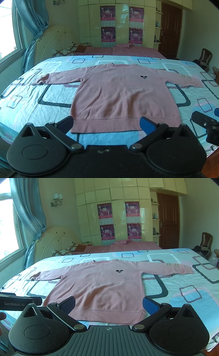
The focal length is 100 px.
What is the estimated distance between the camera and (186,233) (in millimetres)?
2456

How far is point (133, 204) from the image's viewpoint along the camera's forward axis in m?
2.220

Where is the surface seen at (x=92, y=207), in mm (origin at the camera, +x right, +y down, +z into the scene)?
(-475, -1786, 2365)

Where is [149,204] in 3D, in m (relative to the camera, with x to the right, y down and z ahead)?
(1.083, -1.850, 2.145)

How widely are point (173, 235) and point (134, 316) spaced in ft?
11.863

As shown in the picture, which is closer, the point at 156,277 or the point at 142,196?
the point at 156,277

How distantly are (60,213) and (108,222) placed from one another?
1.325 metres

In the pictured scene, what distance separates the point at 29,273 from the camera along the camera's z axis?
0.718m

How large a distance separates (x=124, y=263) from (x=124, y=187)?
2.542 metres

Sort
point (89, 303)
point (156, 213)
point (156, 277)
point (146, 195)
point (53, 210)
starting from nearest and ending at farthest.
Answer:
point (89, 303) < point (156, 277) < point (53, 210) < point (146, 195) < point (156, 213)

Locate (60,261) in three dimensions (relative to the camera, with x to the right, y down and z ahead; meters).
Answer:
(-0.466, -0.105, 0.903)

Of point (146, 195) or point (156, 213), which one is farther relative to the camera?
point (156, 213)

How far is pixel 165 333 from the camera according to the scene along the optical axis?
0.046 meters

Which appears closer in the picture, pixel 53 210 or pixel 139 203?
pixel 53 210

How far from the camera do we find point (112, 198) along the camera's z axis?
2.187m

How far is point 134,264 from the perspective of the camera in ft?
2.230

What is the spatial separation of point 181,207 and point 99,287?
383.9 centimetres

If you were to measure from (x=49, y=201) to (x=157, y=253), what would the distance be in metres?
1.970

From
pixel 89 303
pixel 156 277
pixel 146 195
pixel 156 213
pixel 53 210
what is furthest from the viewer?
pixel 156 213

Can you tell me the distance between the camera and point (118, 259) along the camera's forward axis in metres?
0.775

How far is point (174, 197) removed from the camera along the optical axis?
7.104 ft

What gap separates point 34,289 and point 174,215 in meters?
3.905

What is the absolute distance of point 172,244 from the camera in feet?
9.882
